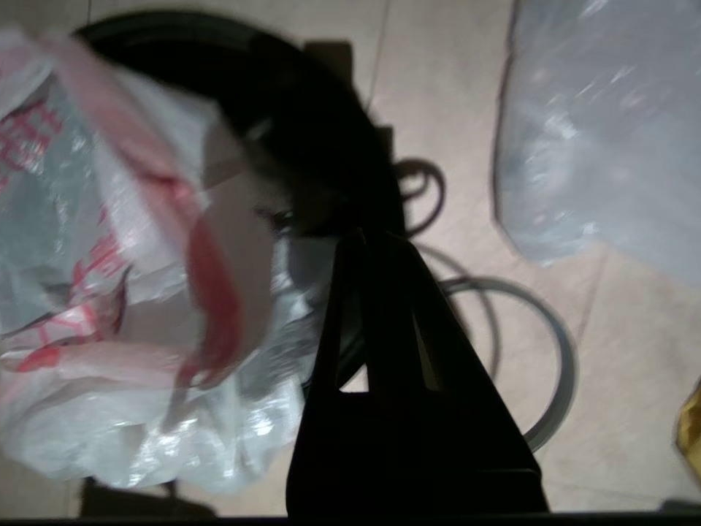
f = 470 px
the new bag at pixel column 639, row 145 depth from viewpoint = 44.5 centimeters
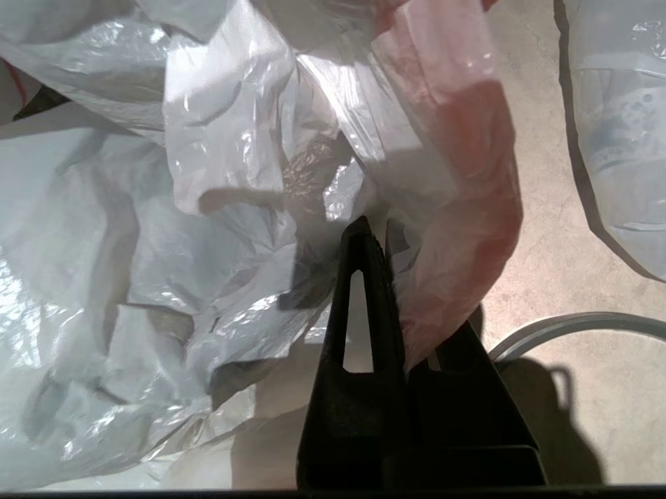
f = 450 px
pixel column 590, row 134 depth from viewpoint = 30.8 centimeters
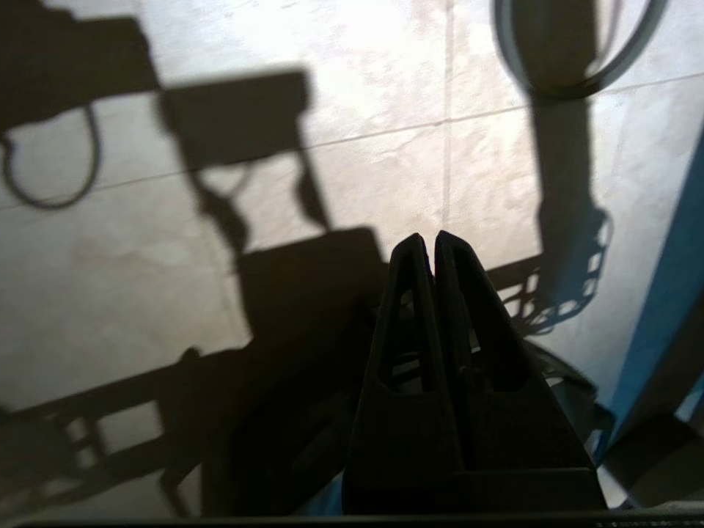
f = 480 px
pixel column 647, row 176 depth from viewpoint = 73.2 centimeters
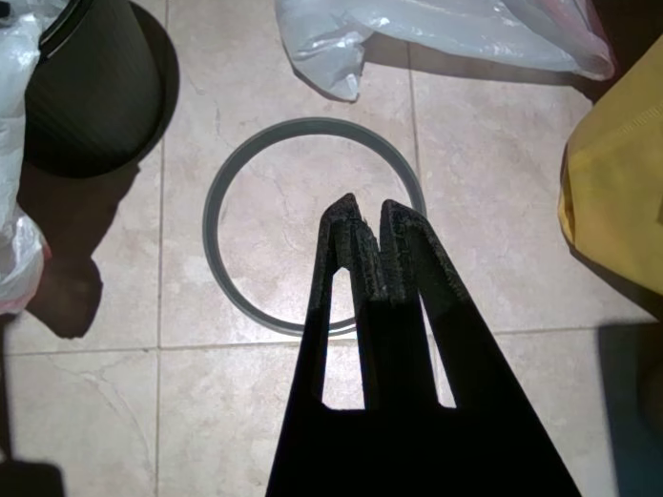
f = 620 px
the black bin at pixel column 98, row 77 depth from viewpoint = 56.0 centimeters
